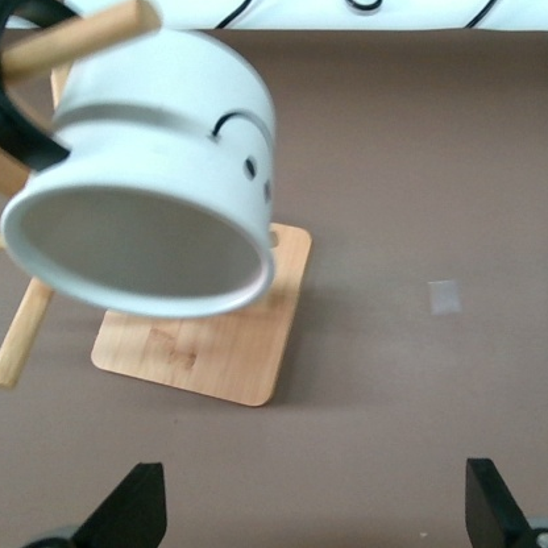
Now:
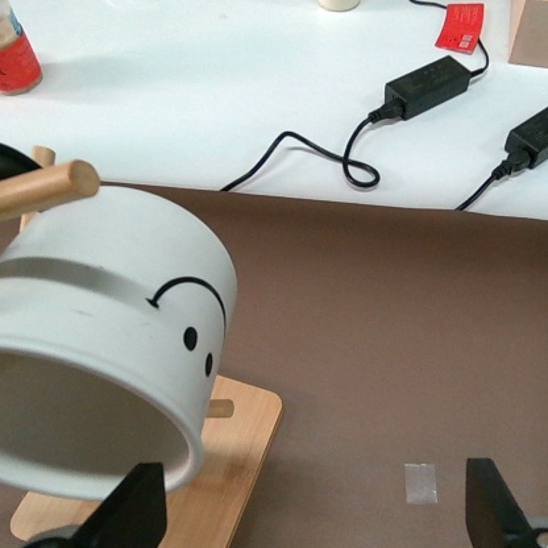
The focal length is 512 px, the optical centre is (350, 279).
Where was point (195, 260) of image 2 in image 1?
[241, 94]
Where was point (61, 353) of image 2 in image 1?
[152, 185]
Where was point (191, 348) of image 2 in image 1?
[252, 177]
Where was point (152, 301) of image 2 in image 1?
[212, 136]
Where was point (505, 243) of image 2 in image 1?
[518, 60]
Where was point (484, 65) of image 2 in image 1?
out of view
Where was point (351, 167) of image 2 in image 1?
out of view
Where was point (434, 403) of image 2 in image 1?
[452, 226]
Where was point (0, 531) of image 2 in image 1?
[84, 365]
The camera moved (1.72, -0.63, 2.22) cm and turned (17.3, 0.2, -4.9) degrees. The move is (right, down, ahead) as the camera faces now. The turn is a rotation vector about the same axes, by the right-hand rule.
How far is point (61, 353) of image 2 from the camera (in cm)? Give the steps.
Same point in image 1: (152, 185)
Lens distortion: small
Without the rotation = (152, 185) rotated by (-17.3, -0.2, 4.9) degrees = (155, 324)
Shift in x = 155 - 61 = 94 px
Pixels from centre = 155 - 350 = -195 px
Depth = (focal length * move right - pixels from centre * move ahead) / shift = (512 * 1.72 - (-195) * 2.22) / 94 = (880.64 - (-432.9)) / 94 = 1313.54 / 94 = 14.0 cm
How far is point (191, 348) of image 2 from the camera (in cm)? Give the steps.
Same point in image 1: (252, 177)
Lens distortion: small
Without the rotation = (252, 177) rotated by (-17.3, -0.2, 4.9) degrees = (254, 325)
Shift in x = 254 - 191 = 63 px
Pixels from centre = 254 - 350 = -96 px
Depth = (focal length * move right - pixels from centre * move ahead) / shift = (512 * 1.72 - (-96) * 2.22) / 63 = (880.64 - (-213.12)) / 63 = 1093.76 / 63 = 17.4 cm
